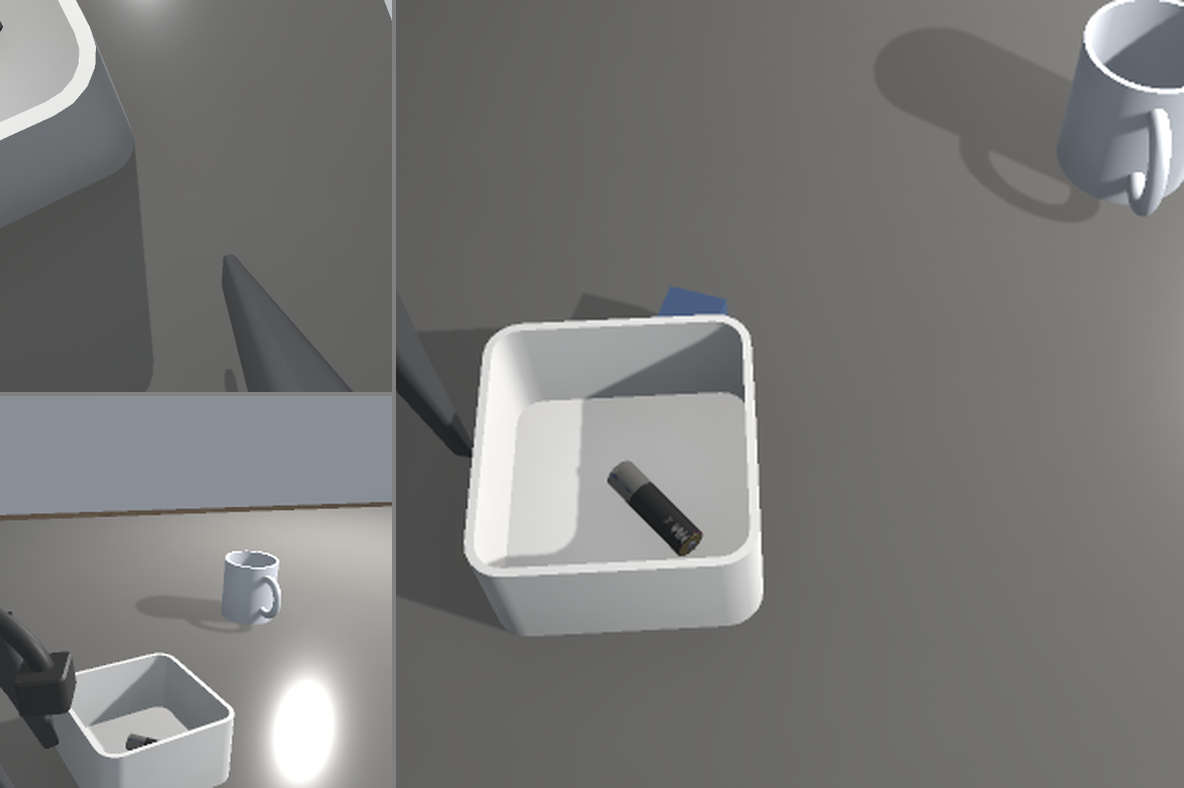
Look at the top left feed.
From the camera's viewpoint, the farther of pixel [110, 123] and pixel [97, 270] is pixel [97, 270].
In this image, the depth of pixel [24, 355] is roughly 10.2 cm.
Compared with pixel [6, 371], pixel [361, 146] is farther from the lens by 2.6 cm.
